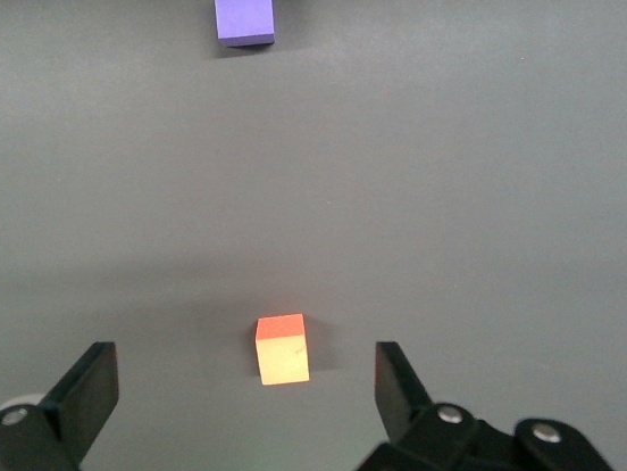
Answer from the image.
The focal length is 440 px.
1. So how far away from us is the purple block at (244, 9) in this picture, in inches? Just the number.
18.5
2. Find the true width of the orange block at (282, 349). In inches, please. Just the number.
2.5
